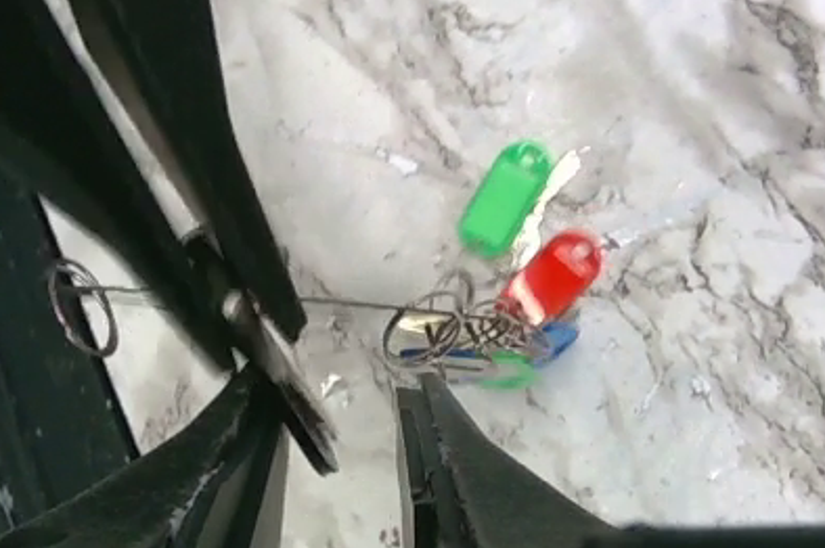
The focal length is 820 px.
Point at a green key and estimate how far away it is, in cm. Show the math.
Location: (511, 187)
Endpoints: (473, 252), (537, 143)
Span in the image = √((537 - 473)² + (252 - 143)²) = 126 px
Actual span ≈ 5.0 cm
Distance from the camera = focal length · actual span / span in the image = 820 · 5.0 / 126 = 32.5 cm
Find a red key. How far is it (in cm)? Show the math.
Location: (558, 275)
Endpoints: (520, 313), (594, 239)
Span in the image = √((594 - 520)² + (313 - 239)²) = 105 px
Actual span ≈ 4.0 cm
Distance from the camera = focal length · actual span / span in the image = 820 · 4.0 / 105 = 31.2 cm
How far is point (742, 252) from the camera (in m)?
0.302
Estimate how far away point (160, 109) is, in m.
0.106
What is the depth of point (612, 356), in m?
0.308
